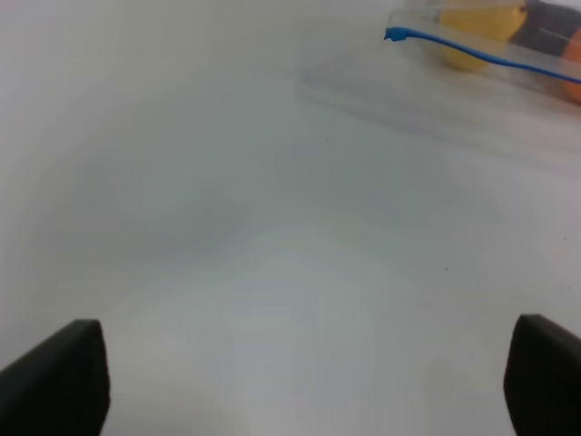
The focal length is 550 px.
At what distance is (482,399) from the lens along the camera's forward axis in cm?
31.5

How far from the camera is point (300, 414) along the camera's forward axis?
12.00 inches

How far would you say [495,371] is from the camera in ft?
1.07

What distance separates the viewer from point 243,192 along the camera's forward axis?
40.5 centimetres

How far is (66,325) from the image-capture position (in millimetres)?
332

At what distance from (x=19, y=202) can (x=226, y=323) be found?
17.8 centimetres

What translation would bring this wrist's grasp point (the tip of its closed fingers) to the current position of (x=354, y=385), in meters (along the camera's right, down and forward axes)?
(0.030, 0.064, 0.193)

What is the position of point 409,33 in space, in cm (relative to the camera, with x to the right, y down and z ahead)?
(10.6, -17.4, 51.4)

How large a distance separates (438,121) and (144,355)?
29.8cm

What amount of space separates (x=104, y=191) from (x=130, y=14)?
0.23m

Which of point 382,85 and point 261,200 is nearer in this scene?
point 261,200

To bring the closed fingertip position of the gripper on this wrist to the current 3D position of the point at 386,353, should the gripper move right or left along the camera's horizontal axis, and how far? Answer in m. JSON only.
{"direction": "right", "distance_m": 0.051}

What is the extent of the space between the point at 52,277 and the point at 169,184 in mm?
103

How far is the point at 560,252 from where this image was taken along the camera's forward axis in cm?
38.2

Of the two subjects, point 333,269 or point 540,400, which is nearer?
point 540,400

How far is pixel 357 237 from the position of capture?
383 mm

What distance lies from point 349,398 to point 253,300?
8.4cm

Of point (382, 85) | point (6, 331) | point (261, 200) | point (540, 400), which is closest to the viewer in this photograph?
point (540, 400)

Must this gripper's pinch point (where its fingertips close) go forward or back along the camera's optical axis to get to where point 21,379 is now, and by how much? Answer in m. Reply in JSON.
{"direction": "back", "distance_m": 0.030}

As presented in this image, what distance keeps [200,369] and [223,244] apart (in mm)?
89

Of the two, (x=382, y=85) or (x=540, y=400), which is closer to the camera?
(x=540, y=400)

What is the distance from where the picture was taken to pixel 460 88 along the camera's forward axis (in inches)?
19.28

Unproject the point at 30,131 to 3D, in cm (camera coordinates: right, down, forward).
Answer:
(-20.7, -7.1, 43.5)

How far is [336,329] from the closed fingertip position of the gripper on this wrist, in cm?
21.8

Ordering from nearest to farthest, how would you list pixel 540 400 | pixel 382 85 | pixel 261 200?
pixel 540 400, pixel 261 200, pixel 382 85

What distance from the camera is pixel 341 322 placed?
1.120ft

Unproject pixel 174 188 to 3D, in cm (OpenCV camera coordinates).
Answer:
(-8.8, -2.4, 40.4)
